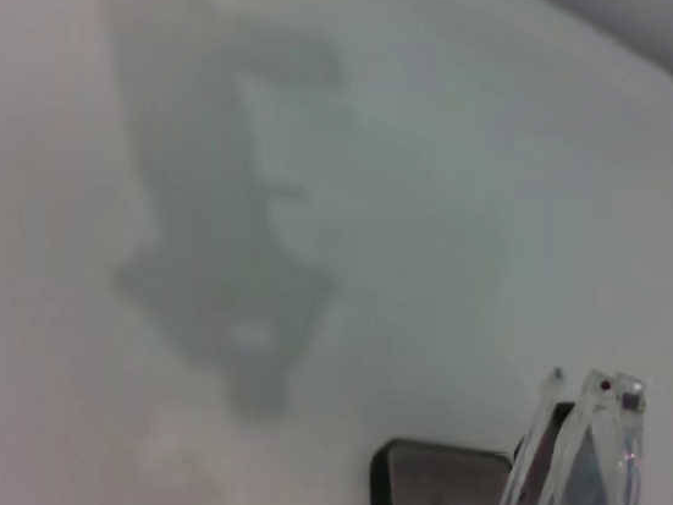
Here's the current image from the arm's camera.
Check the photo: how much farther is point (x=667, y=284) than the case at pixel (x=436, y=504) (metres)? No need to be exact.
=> 0.20m.
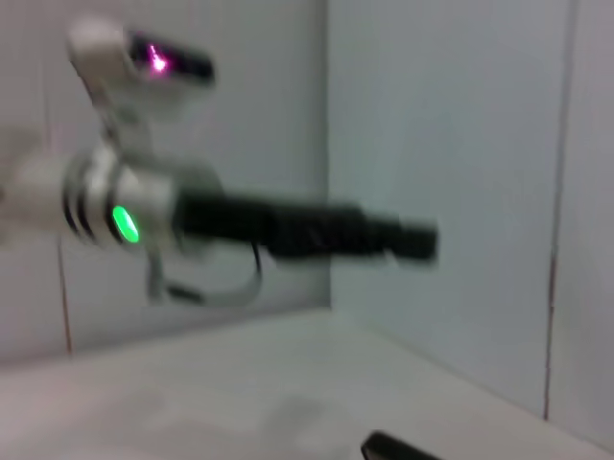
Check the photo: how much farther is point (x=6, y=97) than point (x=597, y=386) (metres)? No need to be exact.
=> 0.15m.
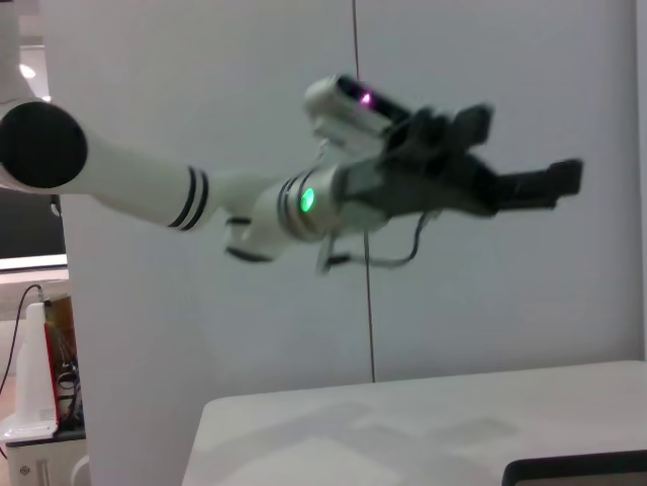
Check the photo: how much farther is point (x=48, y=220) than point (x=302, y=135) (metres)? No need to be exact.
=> 1.44m.
